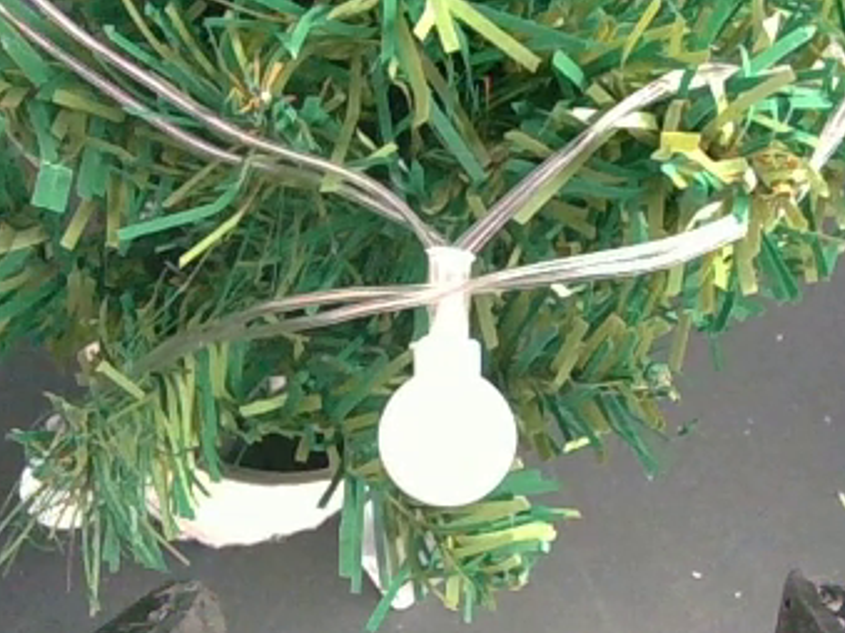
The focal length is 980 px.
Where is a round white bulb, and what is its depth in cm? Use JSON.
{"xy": [444, 434], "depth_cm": 10.9}
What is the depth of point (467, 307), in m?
0.113
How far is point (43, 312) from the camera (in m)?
0.152
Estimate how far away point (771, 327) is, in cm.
44.1
